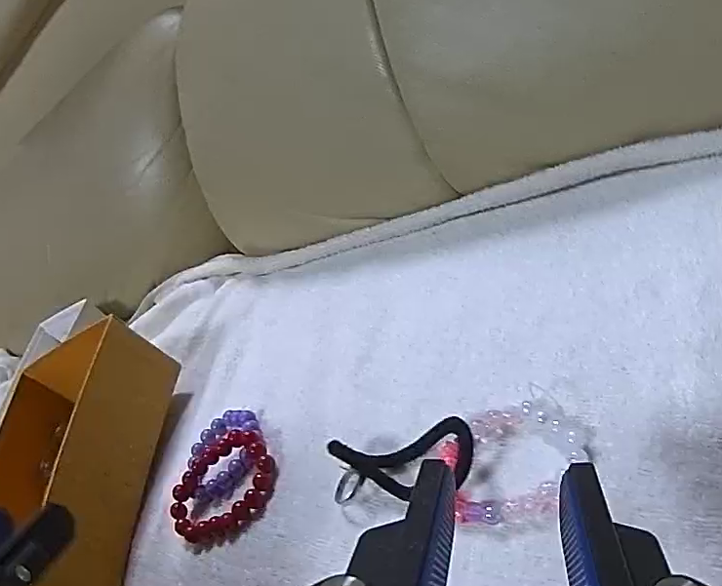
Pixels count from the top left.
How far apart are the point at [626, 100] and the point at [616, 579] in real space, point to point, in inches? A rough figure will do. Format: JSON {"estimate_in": 10}
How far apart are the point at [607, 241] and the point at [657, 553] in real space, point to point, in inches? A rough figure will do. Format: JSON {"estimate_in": 8}
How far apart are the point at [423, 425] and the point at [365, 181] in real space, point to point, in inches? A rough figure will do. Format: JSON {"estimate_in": 7}
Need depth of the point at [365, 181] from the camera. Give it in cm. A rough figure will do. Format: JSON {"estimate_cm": 37}
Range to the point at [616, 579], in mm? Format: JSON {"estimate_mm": 74}
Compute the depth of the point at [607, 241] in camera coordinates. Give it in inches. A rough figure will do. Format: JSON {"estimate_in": 10}
